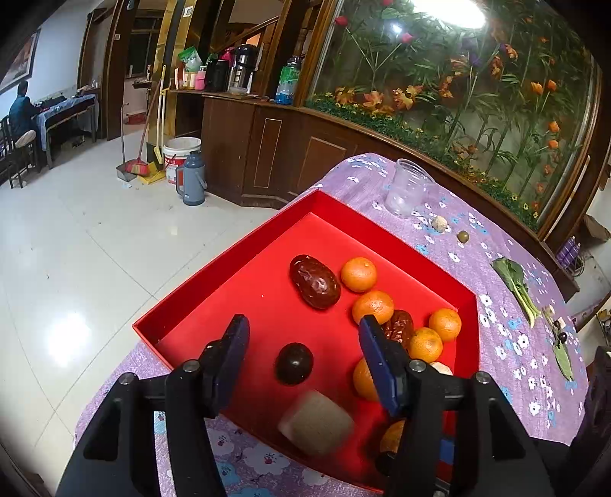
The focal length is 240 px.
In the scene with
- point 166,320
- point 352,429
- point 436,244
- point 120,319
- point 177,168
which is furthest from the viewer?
point 177,168

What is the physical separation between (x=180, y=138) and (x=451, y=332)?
198.5 centimetres

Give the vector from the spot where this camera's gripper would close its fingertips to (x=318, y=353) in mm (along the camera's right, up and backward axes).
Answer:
(10, -36, -32)

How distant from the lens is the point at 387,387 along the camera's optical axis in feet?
0.232

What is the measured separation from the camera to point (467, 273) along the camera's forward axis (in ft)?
1.046

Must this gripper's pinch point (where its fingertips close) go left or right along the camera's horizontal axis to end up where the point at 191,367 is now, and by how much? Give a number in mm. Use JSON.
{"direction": "left", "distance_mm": 40}

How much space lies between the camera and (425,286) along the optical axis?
25.5 centimetres

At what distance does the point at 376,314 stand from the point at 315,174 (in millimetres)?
1359

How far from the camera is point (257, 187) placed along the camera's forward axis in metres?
1.529

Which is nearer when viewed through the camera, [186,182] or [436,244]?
[436,244]

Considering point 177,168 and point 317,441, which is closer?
point 317,441

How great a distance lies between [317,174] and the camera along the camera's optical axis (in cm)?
140.2

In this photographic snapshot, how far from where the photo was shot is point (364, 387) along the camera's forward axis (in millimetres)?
134

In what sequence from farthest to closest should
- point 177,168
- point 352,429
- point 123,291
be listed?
point 177,168 > point 123,291 > point 352,429

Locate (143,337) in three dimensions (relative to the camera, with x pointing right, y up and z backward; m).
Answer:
(-0.087, -0.042, -0.099)

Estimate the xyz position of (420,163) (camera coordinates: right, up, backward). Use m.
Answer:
(0.639, 0.524, -1.113)

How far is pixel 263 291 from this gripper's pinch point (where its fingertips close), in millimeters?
64

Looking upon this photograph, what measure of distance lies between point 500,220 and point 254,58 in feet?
6.344

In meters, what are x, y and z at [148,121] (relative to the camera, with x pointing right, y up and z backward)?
(-1.332, 1.160, -1.422)

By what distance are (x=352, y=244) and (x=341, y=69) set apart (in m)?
1.328

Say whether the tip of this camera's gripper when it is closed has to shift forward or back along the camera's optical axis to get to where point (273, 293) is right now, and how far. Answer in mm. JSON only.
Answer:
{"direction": "forward", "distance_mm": 56}

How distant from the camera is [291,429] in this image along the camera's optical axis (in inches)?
3.99

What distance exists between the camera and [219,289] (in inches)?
6.78

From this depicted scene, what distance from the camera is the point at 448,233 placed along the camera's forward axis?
1.322 feet

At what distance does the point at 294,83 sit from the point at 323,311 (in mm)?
1387

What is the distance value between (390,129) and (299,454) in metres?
1.410

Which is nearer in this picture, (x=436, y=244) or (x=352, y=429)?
(x=352, y=429)
